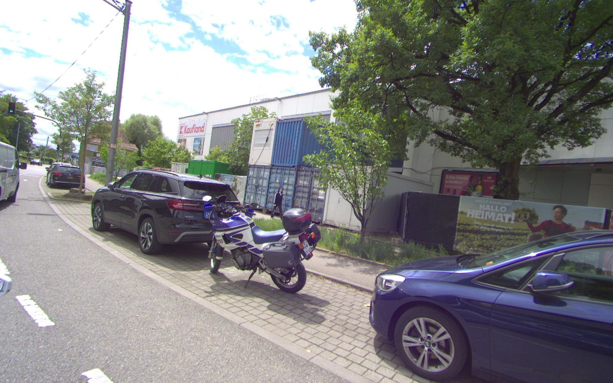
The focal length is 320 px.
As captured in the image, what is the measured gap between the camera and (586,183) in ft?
58.2

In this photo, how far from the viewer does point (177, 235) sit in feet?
18.9

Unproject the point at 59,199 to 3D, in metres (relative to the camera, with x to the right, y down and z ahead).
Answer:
(-10.71, -0.02, 13.61)

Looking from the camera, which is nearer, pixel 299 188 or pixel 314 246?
pixel 314 246

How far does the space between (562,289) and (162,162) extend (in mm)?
47077

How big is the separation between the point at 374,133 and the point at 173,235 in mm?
5150

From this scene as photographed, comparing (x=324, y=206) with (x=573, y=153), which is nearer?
(x=324, y=206)

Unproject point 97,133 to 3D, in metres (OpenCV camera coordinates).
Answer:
(-10.47, -3.19, 15.71)

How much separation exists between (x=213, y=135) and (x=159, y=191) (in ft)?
135

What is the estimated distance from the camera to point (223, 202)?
522cm

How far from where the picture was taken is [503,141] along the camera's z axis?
790 cm

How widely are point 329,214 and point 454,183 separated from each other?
493 inches

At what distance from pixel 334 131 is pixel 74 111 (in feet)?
45.6

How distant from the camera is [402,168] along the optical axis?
2280 cm

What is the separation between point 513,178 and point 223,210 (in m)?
13.9

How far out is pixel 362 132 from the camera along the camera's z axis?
7468mm

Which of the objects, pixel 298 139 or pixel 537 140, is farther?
pixel 298 139

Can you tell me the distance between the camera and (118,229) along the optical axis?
8524 millimetres

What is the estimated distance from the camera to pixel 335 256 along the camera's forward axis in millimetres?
7952

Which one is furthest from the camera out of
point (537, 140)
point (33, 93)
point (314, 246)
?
point (33, 93)

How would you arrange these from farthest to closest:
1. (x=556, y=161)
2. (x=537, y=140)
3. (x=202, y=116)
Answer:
(x=202, y=116) → (x=556, y=161) → (x=537, y=140)

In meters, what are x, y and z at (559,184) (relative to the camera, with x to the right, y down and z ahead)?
(14.87, -0.89, 18.63)

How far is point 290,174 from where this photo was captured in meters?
17.6
